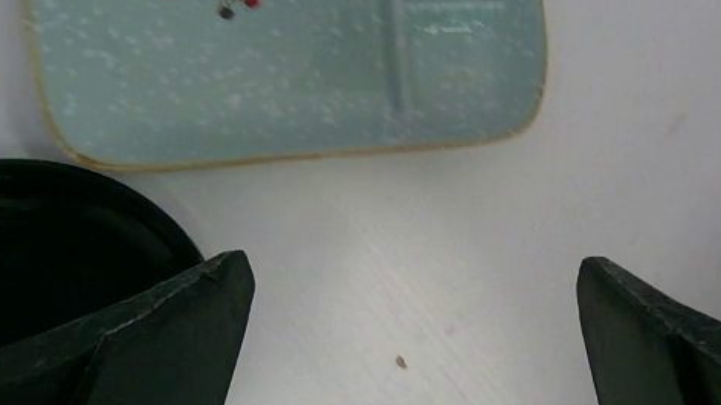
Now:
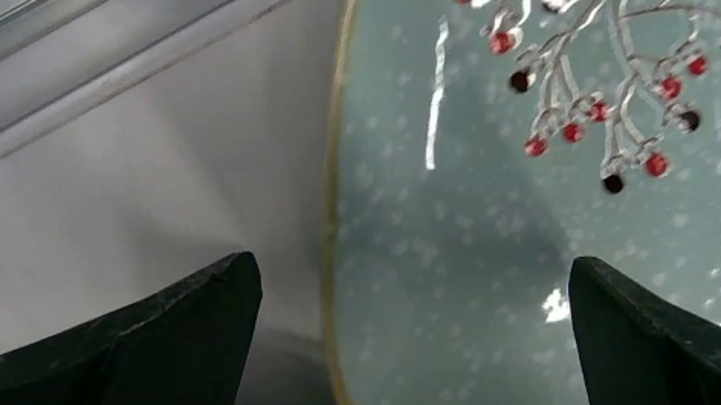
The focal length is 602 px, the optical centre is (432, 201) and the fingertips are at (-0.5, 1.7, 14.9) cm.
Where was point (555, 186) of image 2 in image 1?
[188, 16]
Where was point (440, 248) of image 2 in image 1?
[119, 57]
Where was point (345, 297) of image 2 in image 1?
[49, 71]
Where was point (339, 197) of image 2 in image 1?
[32, 8]
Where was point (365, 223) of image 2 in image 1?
[56, 29]
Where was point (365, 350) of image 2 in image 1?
[69, 109]
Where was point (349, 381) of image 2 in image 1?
[57, 122]
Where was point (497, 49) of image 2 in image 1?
out of view
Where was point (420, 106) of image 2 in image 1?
out of view
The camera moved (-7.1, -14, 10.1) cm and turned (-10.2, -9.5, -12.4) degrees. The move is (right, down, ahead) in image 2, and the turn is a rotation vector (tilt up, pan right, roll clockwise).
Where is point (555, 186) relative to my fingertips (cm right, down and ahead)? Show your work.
Match in image 1: (188, 16)
Lens distortion: small
Without the rotation = (188, 16) rotated by (10.2, 9.5, 12.4) degrees = (340, -137)
Disparity in y = -137 - 186 = -323 px
Pixels from centre = -137 - 201 = -338 px
Depth = (focal length × move down - pixels from centre × move ahead) / disparity = (602 × (-14) - (-338) × 10.1) / (-323) = (-8428 - (-3413.8)) / (-323) = -5014.2 / (-323) = 15.5 cm
Right of the camera = (x - centre x) × depth / focal length = (555 - 432) × 15.5 / 602 = 3.2 cm
Down from the camera = (y - centre y) × depth / focal length = (186 - 201) × 15.5 / 602 = -0.4 cm
Offset = (right, down, depth) - fingertips = (3.2, -0.4, 15.5) - (-0.5, 1.7, 14.9) = (3.7, -2.1, 0.6) cm
Between the fingers? no
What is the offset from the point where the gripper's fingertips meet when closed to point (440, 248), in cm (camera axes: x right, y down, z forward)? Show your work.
Match in image 1: (119, 57)
Lens distortion: small
Without the rotation = (119, 57) rotated by (10.2, 9.5, 12.4) degrees = (268, -103)
Disparity in y = -103 - 248 = -351 px
Pixels from centre = -103 - 201 = -304 px
Depth = (focal length × move down - pixels from centre × move ahead) / disparity = (602 × (-14) - (-304) × 10.1) / (-351) = (-8428 - (-3070.4)) / (-351) = -5357.6 / (-351) = 15.3 cm
Right of the camera = (x - centre x) × depth / focal length = (440 - 432) × 15.3 / 602 = 0.2 cm
Down from the camera = (y - centre y) × depth / focal length = (248 - 201) × 15.3 / 602 = 1.2 cm
Offset = (right, down, depth) - fingertips = (0.2, 1.2, 15.3) - (-0.5, 1.7, 14.9) = (0.7, -0.5, 0.4) cm
Between the fingers? maybe
